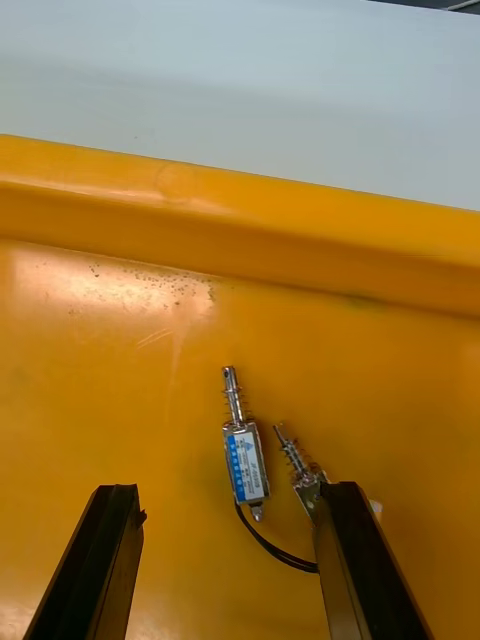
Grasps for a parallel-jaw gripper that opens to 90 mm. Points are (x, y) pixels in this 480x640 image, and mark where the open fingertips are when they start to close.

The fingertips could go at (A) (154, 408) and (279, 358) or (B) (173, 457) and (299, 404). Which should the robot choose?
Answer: B

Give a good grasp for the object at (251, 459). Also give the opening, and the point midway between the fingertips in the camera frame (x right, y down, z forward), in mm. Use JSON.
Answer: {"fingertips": [[196, 436], [284, 421]], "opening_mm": 37, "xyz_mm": [4, 50, 165]}

